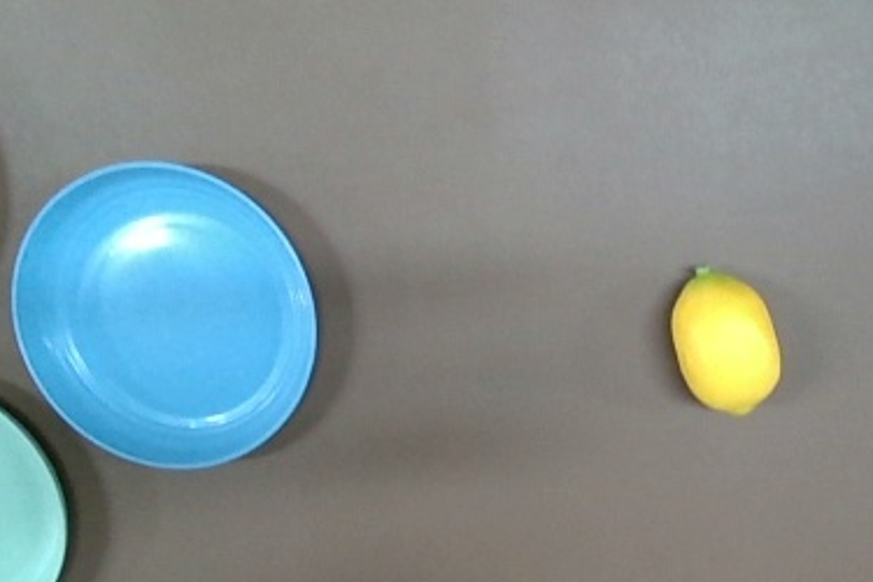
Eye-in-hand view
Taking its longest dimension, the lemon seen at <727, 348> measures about 91 millimetres.
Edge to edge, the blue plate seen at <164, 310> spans 204 millimetres.
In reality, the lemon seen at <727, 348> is 60 millimetres wide.
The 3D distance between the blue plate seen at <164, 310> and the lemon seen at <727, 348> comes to 366 millimetres.
